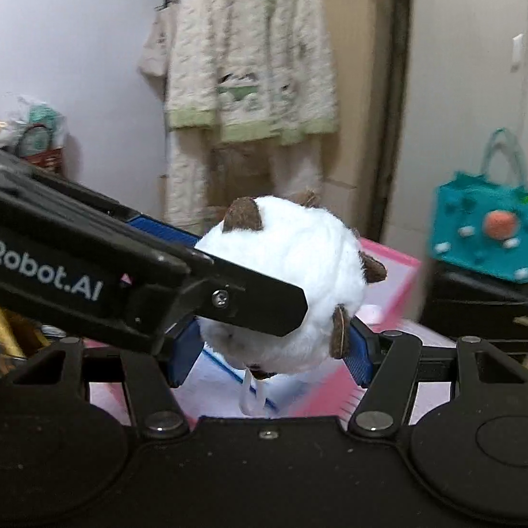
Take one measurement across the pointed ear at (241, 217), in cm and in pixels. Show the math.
True size: about 1.4 cm
Opposite edges: (241, 198), (242, 229)
Apparent size = sqrt((242 - 241)^2 + (229 - 198)^2) = 31 px
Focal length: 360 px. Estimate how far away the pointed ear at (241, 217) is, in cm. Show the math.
Distance from the camera = focal length * true size / apparent size = 360 * 1.4 / 31 = 16.3 cm
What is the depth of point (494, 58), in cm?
70.6
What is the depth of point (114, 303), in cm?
6.8
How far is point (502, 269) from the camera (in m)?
0.721
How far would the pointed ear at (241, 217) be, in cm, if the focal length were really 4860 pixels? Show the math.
Distance from the camera = focal length * true size / apparent size = 4860 * 1.4 / 31 = 219.5 cm
